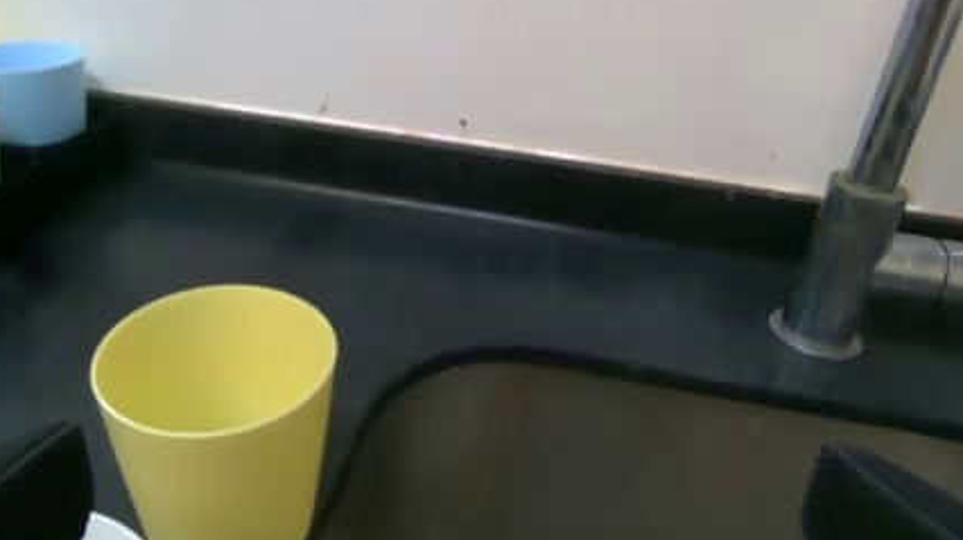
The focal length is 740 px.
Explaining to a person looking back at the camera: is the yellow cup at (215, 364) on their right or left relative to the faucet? right
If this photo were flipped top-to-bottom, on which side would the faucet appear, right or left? right
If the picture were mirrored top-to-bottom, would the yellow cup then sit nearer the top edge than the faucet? yes
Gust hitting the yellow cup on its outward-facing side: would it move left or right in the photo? right
